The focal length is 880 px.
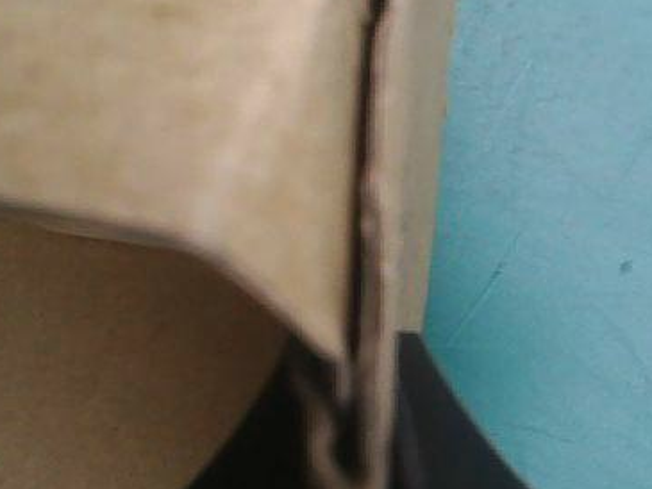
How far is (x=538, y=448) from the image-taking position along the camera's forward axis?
262 millimetres

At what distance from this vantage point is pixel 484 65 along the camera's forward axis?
264 mm

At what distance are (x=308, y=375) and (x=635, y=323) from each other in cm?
17.9

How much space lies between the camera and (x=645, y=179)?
0.259m

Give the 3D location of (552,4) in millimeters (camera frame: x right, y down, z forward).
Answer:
(69, -73, 262)

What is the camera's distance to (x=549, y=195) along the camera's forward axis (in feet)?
0.859

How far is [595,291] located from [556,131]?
0.160 ft

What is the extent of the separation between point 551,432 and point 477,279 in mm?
48

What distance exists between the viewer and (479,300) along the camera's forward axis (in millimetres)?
263

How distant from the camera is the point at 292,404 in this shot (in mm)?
99

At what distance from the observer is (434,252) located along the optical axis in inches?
10.43

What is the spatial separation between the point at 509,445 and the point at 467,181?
0.078 metres

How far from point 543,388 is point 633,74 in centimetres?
9.7

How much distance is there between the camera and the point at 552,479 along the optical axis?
261mm

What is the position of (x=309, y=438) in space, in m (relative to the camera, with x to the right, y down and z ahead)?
(-0.002, 0.020, 0.094)

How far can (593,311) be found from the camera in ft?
0.854

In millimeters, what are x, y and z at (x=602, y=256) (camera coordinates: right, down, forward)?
(82, 3, 260)
